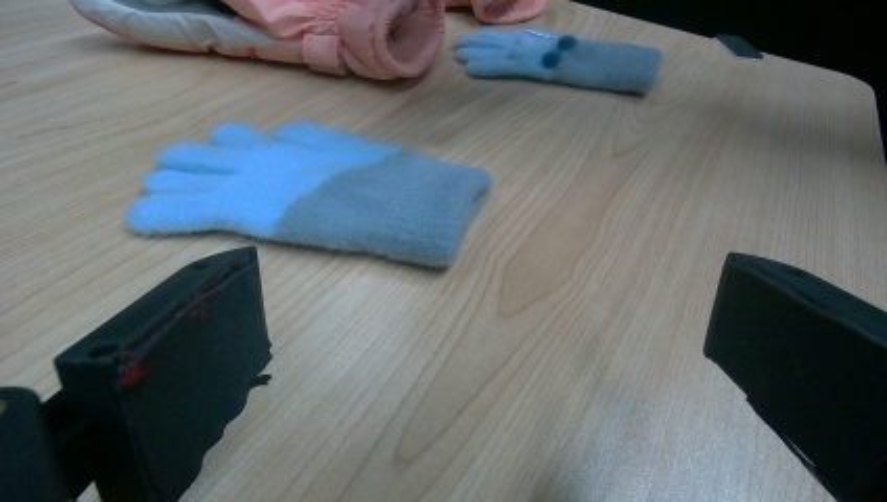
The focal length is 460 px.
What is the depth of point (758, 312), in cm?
7.6
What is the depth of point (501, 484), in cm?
11.6
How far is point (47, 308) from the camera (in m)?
0.14
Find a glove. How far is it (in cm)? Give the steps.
Pixel: (314, 187)
Edge pixels: (154, 171), (480, 207)
Size in the image = √((480 − 154)² + (207 − 171)²) = 328 px
Actual size ≈ 13.8 cm
Distance from the camera = focal length × actual size / size in the image = 460 × 13.8 / 328 = 19.4 cm
